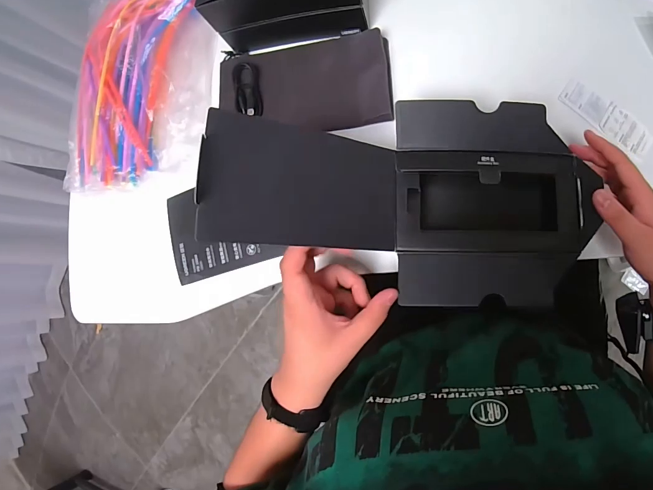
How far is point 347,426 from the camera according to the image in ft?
0.877

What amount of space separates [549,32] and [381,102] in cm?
24.7

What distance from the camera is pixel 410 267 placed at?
1.115ft

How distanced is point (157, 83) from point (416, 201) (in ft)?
1.277

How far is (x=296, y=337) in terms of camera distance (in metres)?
0.333

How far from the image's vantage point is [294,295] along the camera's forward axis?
311mm

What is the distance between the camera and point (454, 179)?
39.0cm

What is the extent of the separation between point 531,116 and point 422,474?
12.51 inches

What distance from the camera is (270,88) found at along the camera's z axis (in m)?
0.432

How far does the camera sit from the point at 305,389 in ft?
1.137

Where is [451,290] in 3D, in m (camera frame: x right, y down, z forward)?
(0.111, 0.040, 0.328)

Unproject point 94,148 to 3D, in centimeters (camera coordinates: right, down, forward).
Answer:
(-33.3, -14.0, 46.0)

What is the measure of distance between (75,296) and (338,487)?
1.670 ft

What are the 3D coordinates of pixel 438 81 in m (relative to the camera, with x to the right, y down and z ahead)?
(0.123, -0.192, 0.403)

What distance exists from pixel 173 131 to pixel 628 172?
51.2 cm

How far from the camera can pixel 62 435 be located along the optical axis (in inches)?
53.54

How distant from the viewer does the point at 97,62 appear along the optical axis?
1.442ft

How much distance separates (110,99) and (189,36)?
0.140 meters
